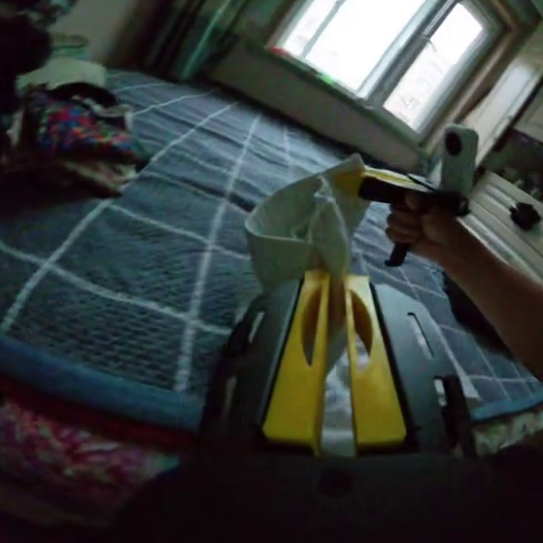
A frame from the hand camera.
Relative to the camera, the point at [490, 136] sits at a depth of 154.6 cm.
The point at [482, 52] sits 166.7 cm from the camera.
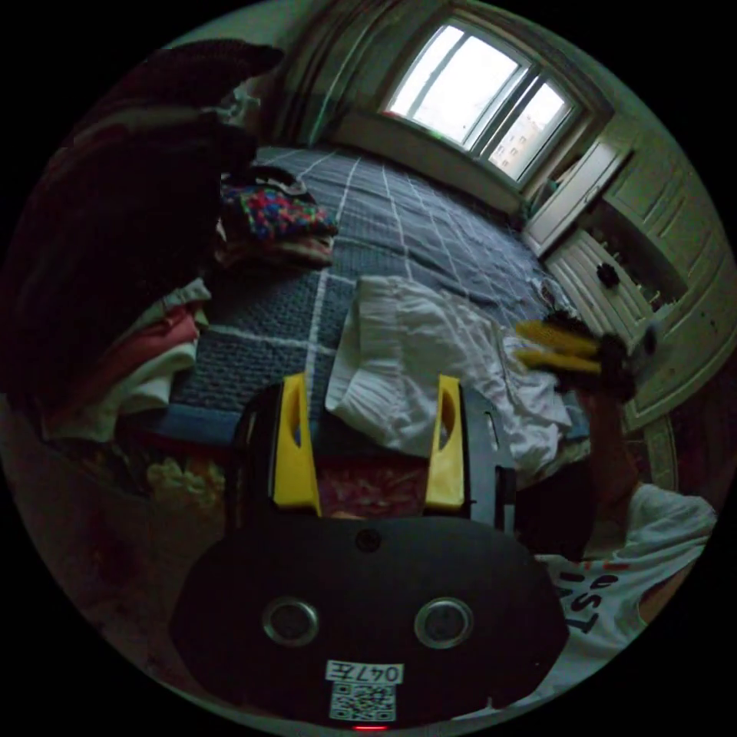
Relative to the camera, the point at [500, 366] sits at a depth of 46.6 cm.
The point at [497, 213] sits 176.1 cm from the camera.
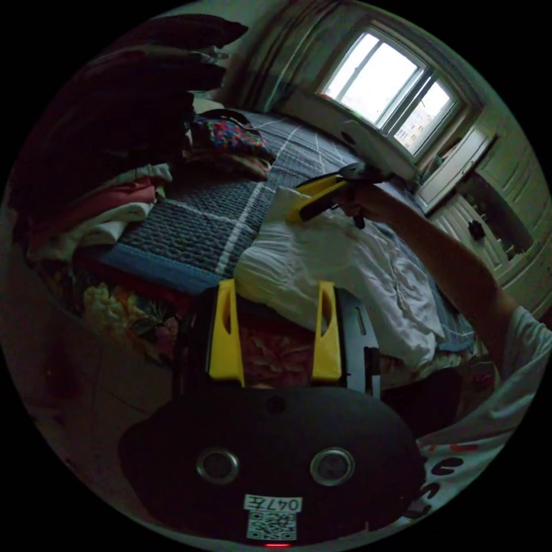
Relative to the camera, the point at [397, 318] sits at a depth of 30.4 cm.
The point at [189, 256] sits 20.9 cm from the camera.
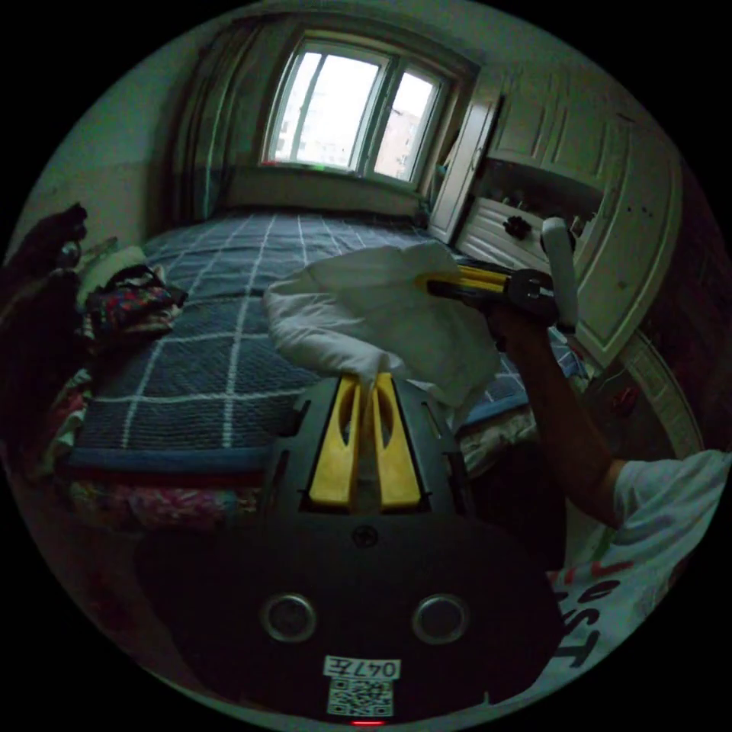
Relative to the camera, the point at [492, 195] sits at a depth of 136.7 cm.
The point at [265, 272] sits 70.0 cm from the camera.
